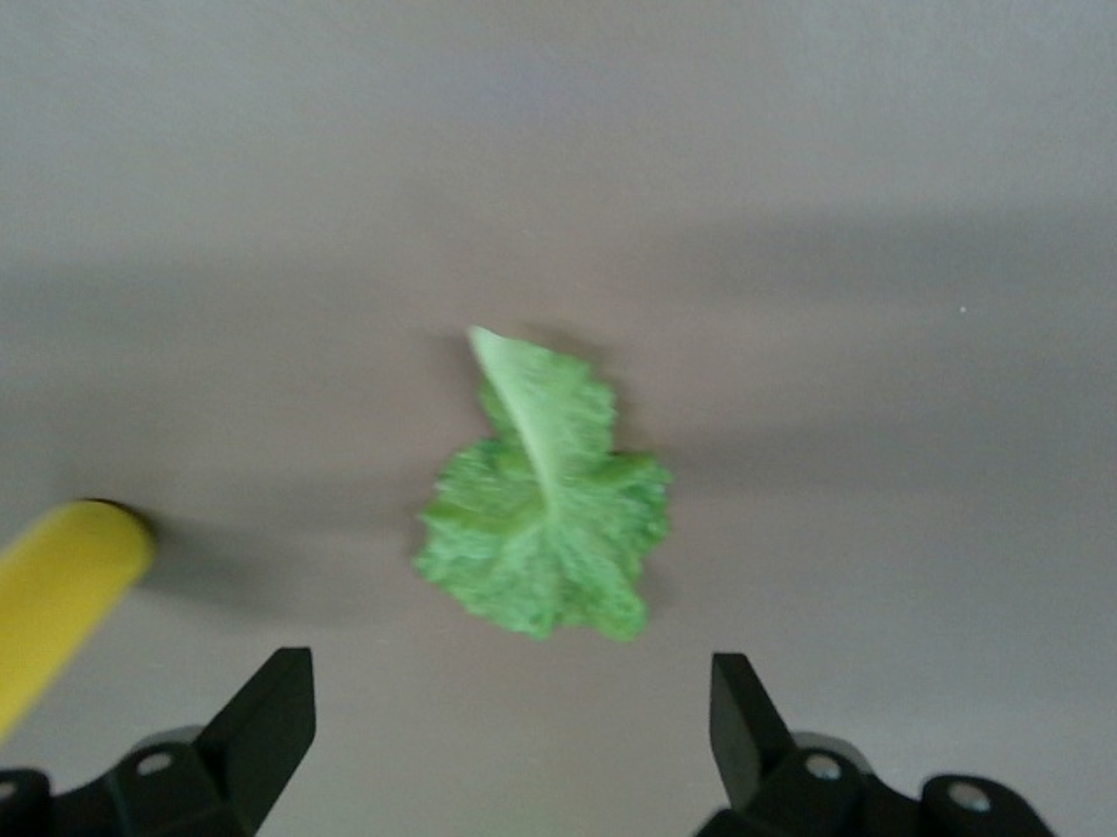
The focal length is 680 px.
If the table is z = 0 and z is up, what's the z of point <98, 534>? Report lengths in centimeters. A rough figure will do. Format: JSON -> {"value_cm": 2}
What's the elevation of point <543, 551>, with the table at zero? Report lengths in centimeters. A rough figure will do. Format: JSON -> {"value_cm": 2}
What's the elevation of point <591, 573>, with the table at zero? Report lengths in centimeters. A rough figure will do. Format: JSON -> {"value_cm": 2}
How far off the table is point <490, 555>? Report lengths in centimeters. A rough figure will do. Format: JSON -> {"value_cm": 2}
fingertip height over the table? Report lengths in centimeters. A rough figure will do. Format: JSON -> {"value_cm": 15}
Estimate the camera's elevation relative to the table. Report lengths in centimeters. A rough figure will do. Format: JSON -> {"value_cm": 27}
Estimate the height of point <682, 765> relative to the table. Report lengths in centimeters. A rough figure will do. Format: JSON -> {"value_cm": 0}
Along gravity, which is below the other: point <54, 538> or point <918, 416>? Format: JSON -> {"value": "point <918, 416>"}
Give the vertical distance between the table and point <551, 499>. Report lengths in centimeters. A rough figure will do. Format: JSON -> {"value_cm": 3}
